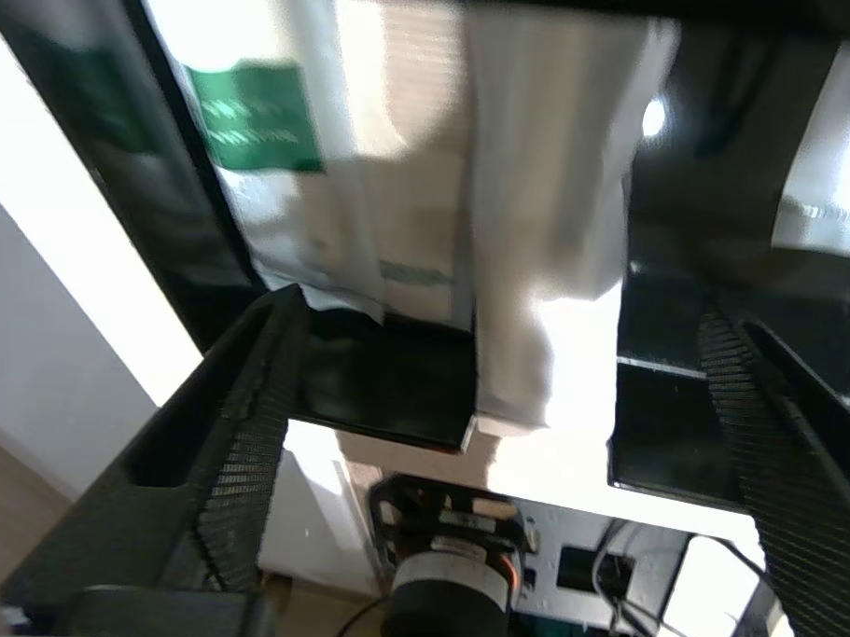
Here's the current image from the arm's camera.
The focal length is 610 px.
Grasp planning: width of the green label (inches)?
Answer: 1.0
